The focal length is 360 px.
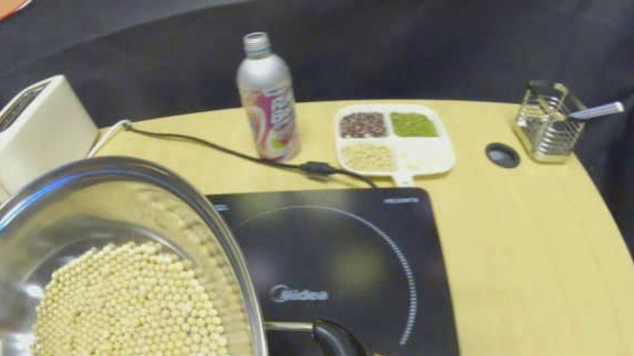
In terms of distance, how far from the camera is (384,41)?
22.83 inches

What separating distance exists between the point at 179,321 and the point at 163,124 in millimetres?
506

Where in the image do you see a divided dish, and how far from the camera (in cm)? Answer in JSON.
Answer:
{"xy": [392, 137], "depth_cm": 48.8}

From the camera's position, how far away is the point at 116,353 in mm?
171

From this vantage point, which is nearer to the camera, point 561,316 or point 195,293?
point 195,293

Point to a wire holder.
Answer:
[549, 119]

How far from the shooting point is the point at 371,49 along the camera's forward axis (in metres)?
0.595

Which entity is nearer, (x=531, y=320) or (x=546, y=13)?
(x=531, y=320)

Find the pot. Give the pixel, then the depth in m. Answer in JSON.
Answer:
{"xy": [37, 264], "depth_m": 0.203}

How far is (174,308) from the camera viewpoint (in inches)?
7.45

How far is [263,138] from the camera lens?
46.1cm

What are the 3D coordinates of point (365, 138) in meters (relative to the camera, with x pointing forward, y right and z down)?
(0.488, 0.068, -0.062)

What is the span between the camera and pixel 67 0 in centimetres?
45.1

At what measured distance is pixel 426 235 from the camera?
0.326 metres

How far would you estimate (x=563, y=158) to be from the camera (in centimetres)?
43.3

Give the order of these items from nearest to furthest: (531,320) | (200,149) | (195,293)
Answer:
(195,293), (531,320), (200,149)

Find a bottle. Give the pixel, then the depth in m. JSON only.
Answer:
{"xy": [269, 99], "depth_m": 0.409}

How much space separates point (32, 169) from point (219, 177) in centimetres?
28.4

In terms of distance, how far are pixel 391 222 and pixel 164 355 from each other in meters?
0.245

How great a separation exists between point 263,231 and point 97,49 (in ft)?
1.797

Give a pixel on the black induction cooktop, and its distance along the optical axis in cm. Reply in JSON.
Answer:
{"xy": [357, 264], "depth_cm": 30.9}

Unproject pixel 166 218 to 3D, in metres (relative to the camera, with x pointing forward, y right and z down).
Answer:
(0.201, -0.091, 0.026)
